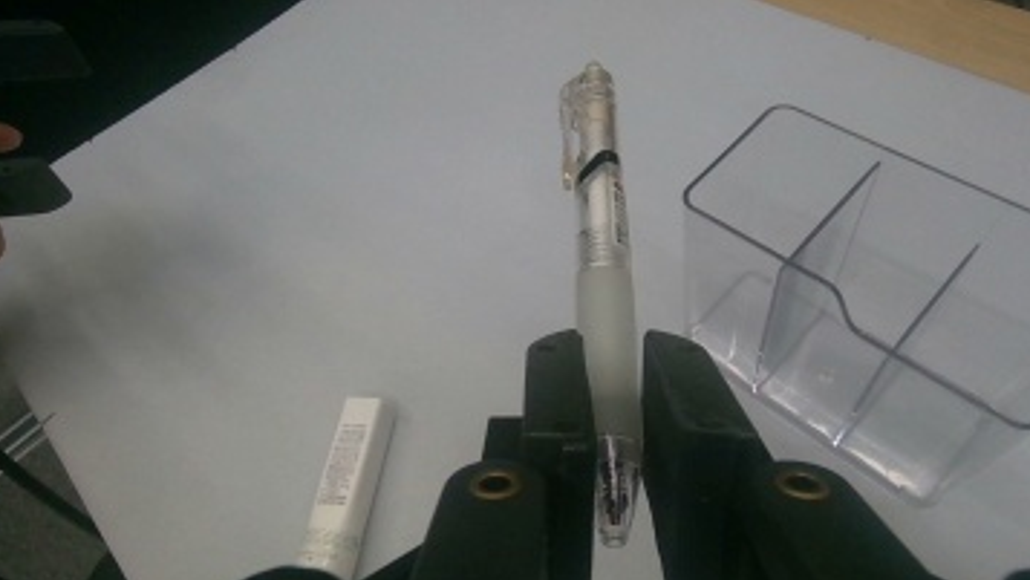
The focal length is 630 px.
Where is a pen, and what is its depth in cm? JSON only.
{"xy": [615, 347], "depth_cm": 10.2}
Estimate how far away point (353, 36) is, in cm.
48.4
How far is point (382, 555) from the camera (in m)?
0.277
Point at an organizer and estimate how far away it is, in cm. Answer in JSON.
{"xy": [817, 321], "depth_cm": 20.8}
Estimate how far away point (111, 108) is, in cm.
50.4
